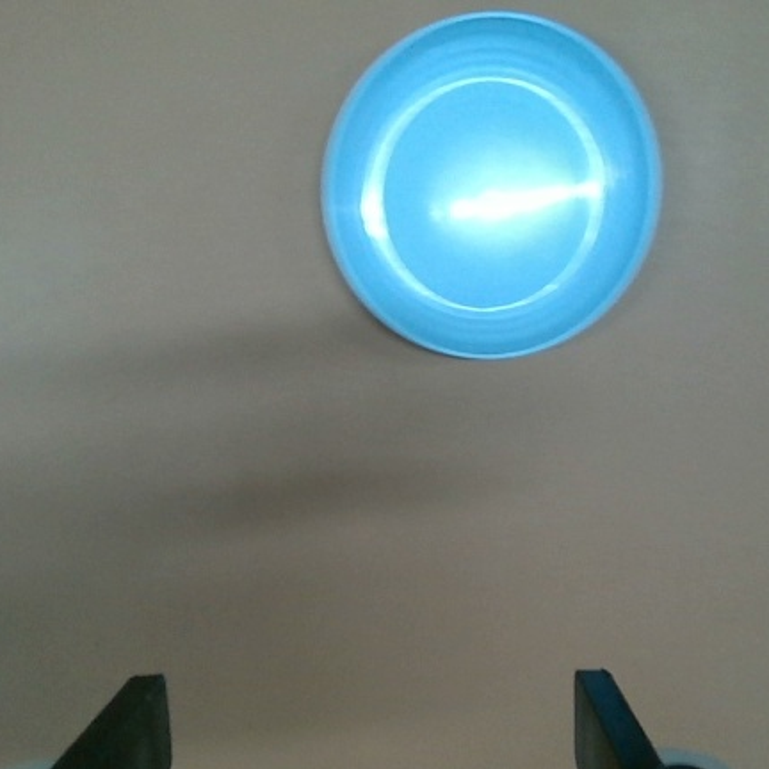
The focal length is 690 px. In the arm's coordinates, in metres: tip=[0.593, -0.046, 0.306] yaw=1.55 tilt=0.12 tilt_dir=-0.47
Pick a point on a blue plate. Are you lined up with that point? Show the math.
Blue plate: pixel (490, 184)
Where the gripper would land: (422, 414)
Error right in the image ≈ 0.043 m
Error up in the image ≈ 0.146 m
Image right, in the arm's axes = (cos(yaw), sin(yaw)) = (cos(1.55), sin(1.55)) = (0.021, 1.000)
Image up, in the arm's axes = (-sin(yaw), cos(yaw)) = (-1.000, 0.021)
Move = error right · image right + error up · image up = 0.043 · (0.021, 1.000) + 0.146 · (-1.000, 0.021) = (-0.145, 0.046) m
New position = tip + move = (0.593, -0.046) + (-0.145, 0.046) = (0.448, 0.000) m
Distance to move = √((-0.145)² + 0.046²) = 0.152 m
Lined up (within 0.02 m)? 0.152 ≥ 0.02, so no
